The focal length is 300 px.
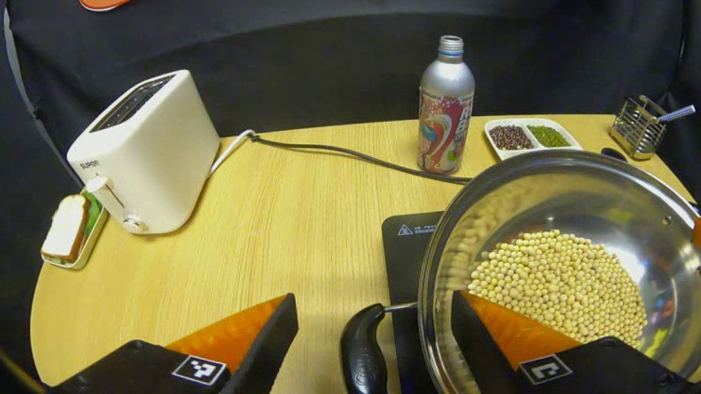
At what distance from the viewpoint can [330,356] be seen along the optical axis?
21.8 centimetres

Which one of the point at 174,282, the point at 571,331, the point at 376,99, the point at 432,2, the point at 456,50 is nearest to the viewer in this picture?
the point at 571,331

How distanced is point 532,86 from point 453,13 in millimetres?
255

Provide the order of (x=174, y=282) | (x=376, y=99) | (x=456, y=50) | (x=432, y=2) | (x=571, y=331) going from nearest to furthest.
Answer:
(x=571, y=331), (x=456, y=50), (x=174, y=282), (x=432, y=2), (x=376, y=99)

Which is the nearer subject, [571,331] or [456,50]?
[571,331]

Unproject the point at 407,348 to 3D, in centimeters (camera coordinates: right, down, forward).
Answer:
(3.7, 12.2, 18.1)

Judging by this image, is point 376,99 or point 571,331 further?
point 376,99

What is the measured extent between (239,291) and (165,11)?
512 millimetres

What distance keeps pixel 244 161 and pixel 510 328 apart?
39.9 centimetres

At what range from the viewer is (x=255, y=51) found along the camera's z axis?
432 mm

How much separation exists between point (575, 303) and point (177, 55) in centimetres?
66.3

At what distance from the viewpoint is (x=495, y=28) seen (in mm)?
404

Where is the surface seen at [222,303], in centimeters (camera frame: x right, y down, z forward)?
(-12.9, 12.1, 26.1)

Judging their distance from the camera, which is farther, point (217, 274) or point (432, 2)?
point (432, 2)

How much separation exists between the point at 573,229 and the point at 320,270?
239 millimetres

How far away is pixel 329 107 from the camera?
527mm

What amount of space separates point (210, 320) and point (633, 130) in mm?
630

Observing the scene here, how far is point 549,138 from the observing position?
0.347 m

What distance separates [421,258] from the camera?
8.76 inches

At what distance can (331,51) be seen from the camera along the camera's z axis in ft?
1.460

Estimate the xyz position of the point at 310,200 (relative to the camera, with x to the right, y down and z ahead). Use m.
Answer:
(-0.046, 0.005, 0.345)

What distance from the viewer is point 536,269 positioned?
192mm

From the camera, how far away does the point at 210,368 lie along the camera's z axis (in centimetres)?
7.3
